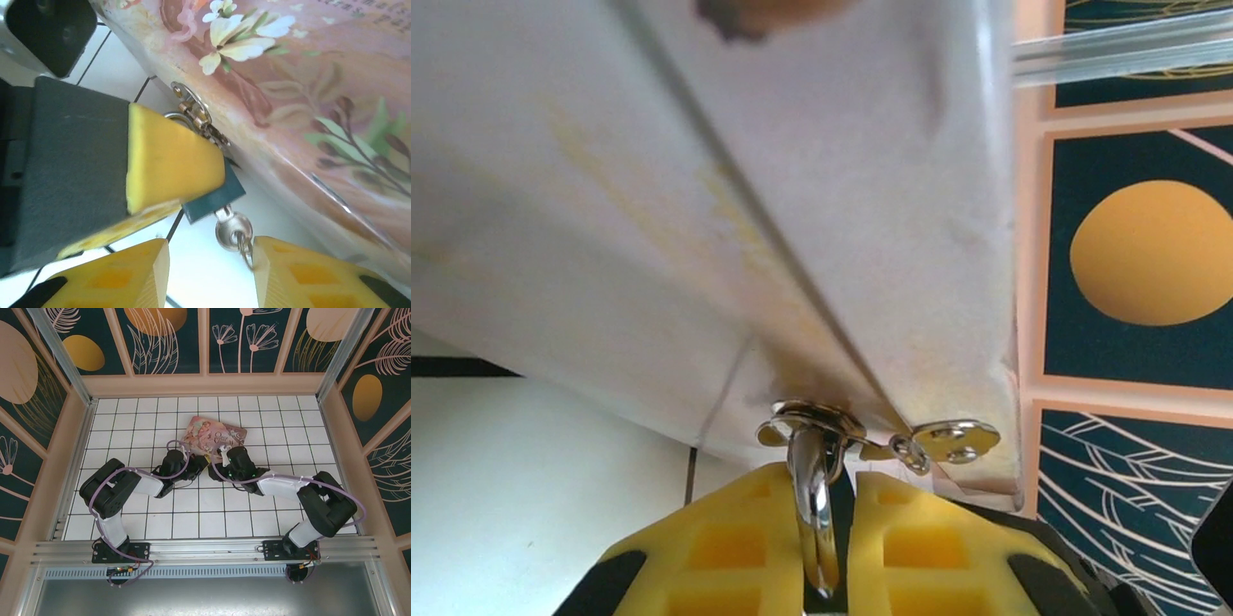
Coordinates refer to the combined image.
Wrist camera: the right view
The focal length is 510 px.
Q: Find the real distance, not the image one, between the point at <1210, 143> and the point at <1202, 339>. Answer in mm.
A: 232
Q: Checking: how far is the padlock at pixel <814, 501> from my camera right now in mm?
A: 69
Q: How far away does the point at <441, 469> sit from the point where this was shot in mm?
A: 97
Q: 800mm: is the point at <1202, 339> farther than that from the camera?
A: nope
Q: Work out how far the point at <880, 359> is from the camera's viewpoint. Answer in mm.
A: 62
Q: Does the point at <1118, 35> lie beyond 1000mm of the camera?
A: nope
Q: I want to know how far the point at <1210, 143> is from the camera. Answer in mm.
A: 591
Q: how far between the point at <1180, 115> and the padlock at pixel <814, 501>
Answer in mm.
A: 740
